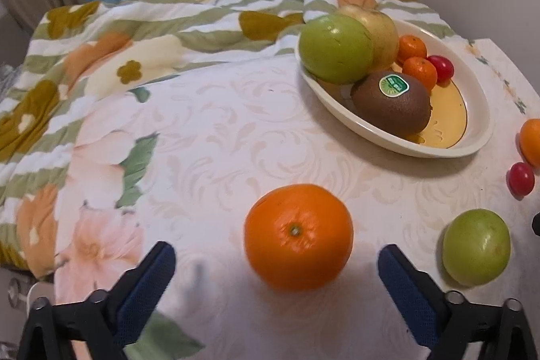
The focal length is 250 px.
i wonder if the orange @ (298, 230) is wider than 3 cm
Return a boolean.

True

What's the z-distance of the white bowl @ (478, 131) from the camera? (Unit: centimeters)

The camera is 16.2 cm from the white bowl @ (478, 131).

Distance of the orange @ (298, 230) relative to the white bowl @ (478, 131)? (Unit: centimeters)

Just about 18.6 cm.

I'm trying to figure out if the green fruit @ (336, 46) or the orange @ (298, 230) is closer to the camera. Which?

The orange is nearer the lens.

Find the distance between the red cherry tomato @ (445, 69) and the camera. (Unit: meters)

Approximately 0.198 m.

